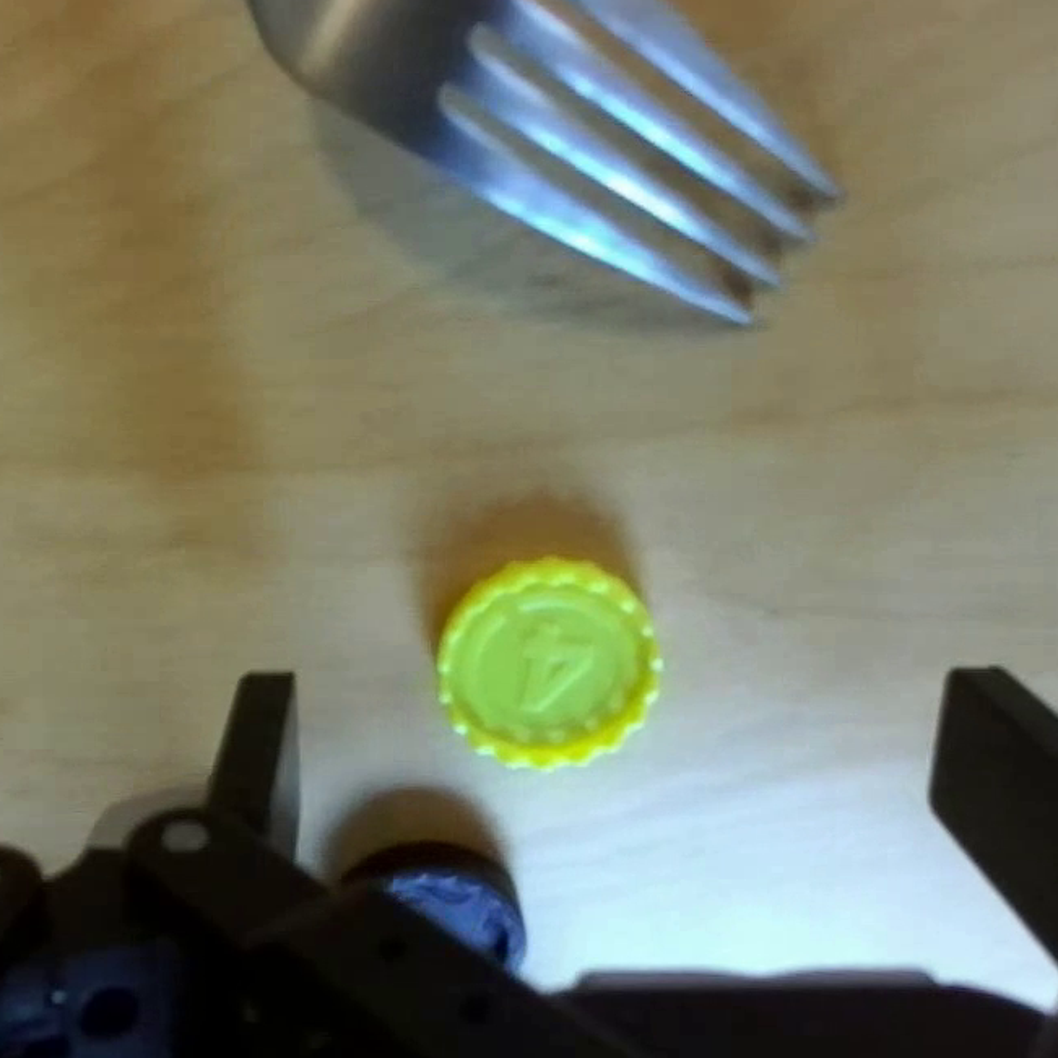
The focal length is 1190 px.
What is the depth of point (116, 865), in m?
0.117
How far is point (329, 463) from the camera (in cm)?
16.0
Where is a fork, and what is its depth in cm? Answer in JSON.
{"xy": [555, 116], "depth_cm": 13.0}
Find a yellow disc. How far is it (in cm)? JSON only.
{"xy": [546, 665], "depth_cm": 16.8}
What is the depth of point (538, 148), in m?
0.135
